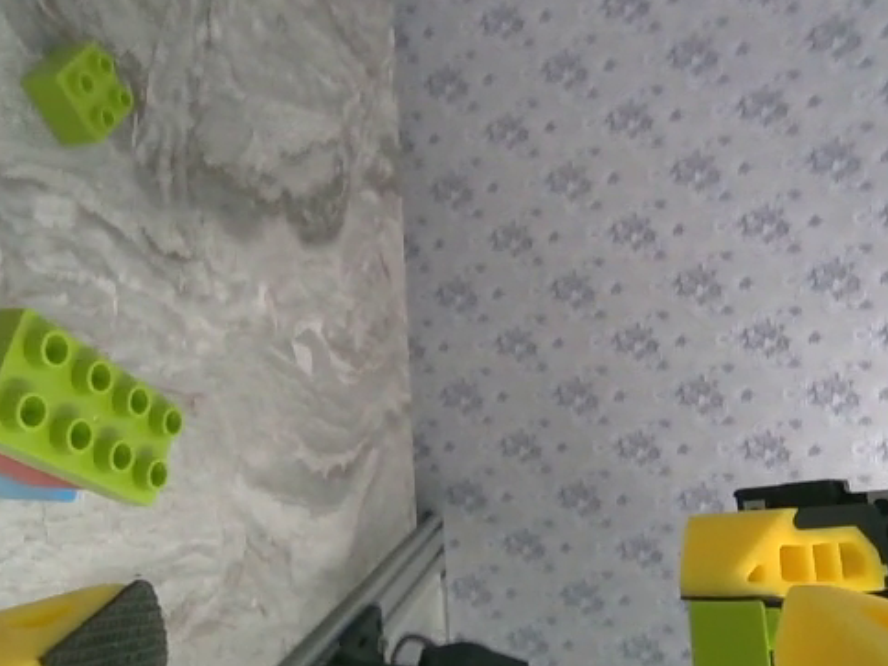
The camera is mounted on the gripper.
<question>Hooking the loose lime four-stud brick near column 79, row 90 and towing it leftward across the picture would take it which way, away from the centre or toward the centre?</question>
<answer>away from the centre</answer>
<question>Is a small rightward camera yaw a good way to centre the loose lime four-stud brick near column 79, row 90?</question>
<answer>no</answer>
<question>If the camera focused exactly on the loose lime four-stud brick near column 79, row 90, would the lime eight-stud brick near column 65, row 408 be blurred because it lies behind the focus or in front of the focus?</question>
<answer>in front of the focus</answer>
